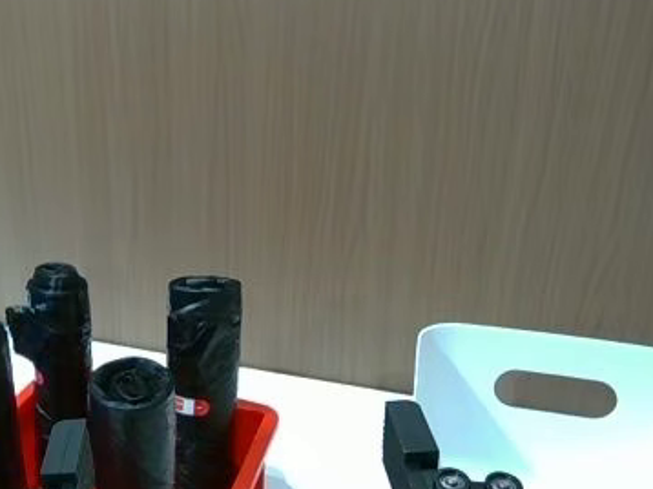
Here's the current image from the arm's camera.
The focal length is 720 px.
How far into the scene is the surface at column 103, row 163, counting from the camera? About 0.629 metres from the camera.
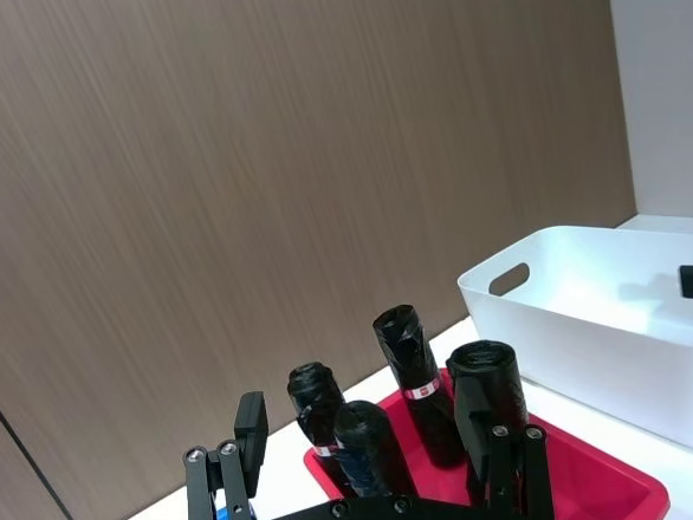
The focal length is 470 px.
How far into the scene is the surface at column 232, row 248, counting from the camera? About 0.550 metres from the camera.
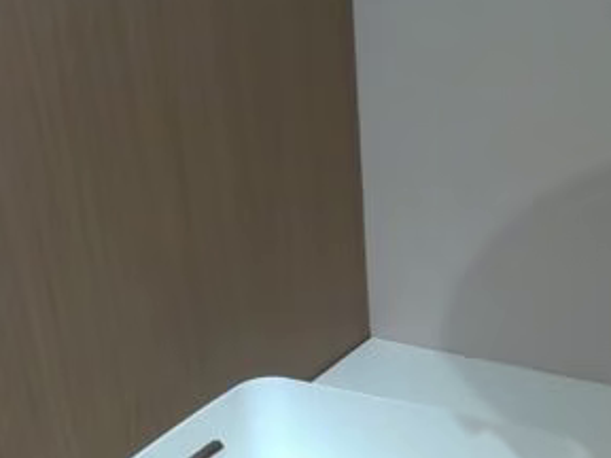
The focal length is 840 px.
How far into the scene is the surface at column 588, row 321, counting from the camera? About 0.818 metres from the camera.
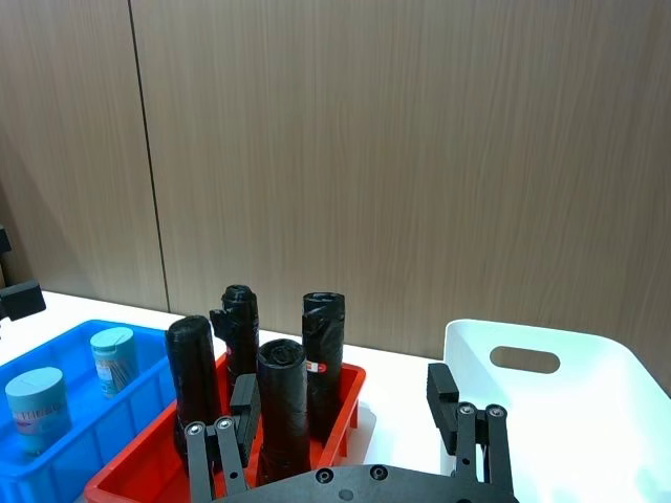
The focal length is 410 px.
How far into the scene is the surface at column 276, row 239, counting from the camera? About 0.656 metres from the camera.
